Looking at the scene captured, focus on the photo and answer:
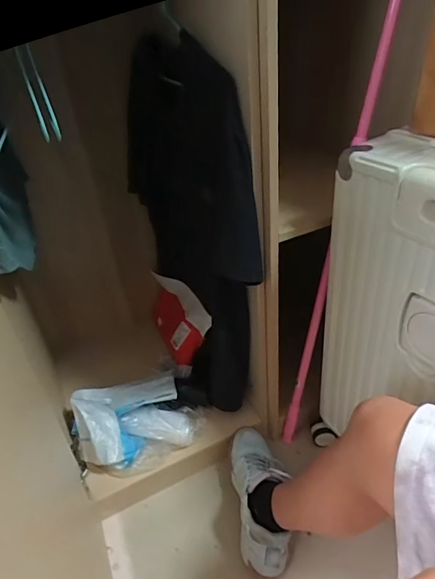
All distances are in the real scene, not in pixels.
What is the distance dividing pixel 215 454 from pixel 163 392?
0.17m

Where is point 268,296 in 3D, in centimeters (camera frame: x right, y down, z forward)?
(9.6, 1.3, 78.2)

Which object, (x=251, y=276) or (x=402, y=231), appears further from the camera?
(x=251, y=276)

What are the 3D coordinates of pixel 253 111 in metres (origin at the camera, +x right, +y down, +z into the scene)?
(0.052, -0.256, 0.600)

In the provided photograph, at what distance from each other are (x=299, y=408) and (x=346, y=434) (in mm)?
423

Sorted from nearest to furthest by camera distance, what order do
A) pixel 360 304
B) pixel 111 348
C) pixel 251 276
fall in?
pixel 360 304 → pixel 251 276 → pixel 111 348

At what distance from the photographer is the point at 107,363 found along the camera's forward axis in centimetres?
130.1

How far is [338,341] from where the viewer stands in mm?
780

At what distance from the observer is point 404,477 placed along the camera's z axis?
0.40 m

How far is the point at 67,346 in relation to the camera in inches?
49.15

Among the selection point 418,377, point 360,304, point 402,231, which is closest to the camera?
point 402,231

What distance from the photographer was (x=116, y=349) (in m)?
1.30

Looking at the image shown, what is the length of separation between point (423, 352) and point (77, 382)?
100.9 centimetres

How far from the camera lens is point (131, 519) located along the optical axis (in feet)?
2.84

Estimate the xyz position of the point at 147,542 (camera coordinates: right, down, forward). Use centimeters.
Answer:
(-13.8, 49.9, 82.3)

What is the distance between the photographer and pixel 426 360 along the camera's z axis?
0.59 metres

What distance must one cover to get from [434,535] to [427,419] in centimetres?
10.1

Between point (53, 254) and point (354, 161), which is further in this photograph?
point (53, 254)

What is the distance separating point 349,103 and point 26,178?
27.62 inches

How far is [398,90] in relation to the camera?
0.79 meters

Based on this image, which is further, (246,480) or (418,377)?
(246,480)

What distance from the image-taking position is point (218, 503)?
88.9cm

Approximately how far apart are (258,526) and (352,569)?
189 mm
